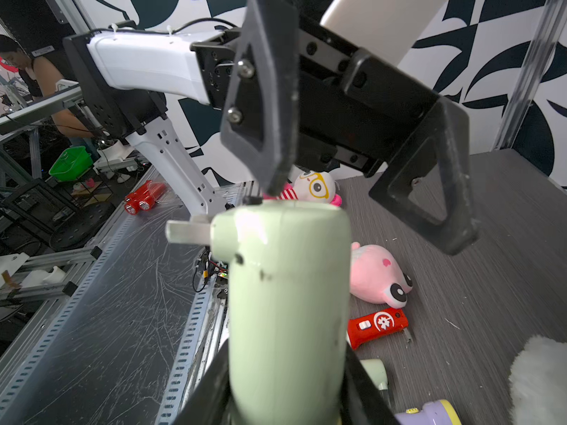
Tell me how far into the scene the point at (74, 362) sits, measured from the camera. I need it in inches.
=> approx. 20 in
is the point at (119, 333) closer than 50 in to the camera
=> yes
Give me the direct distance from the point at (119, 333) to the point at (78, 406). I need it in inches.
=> approx. 5 in
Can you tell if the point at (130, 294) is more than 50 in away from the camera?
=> no
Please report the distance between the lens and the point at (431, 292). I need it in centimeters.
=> approx. 43 cm
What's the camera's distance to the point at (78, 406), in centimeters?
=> approx. 45 cm
